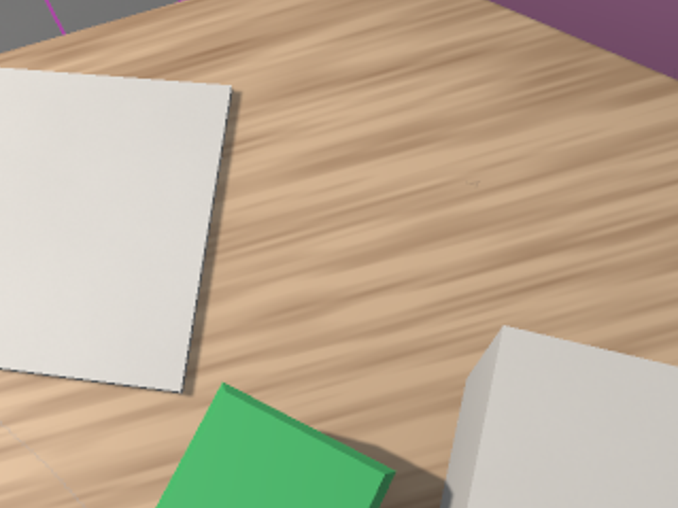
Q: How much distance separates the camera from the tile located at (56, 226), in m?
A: 0.192 meters
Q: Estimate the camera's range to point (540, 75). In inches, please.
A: 8.1 inches
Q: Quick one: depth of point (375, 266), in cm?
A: 19.2 centimeters
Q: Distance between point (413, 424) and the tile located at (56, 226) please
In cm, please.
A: 8.5 centimeters
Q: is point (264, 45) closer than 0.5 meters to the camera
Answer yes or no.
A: yes
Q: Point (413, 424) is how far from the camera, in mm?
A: 182 millimeters
